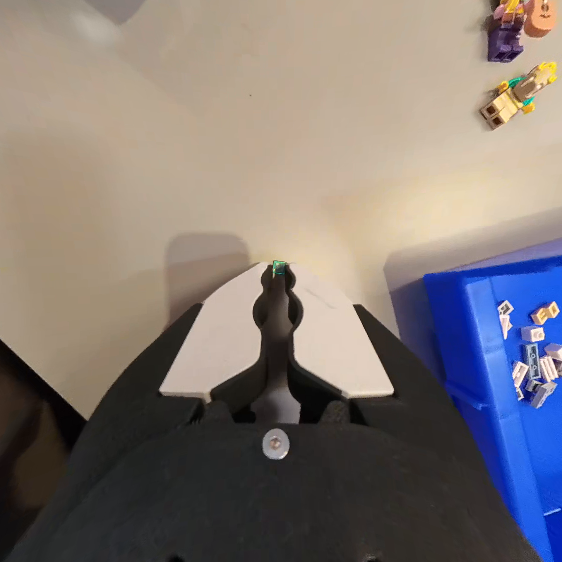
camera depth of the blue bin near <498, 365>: 0.11 meters
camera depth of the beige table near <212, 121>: 0.14 meters
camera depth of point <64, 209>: 0.14 meters
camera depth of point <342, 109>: 0.15 meters
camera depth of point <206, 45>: 0.14 meters
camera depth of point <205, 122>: 0.14 meters
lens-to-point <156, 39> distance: 0.14 meters
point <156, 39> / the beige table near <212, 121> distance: 0.06 meters
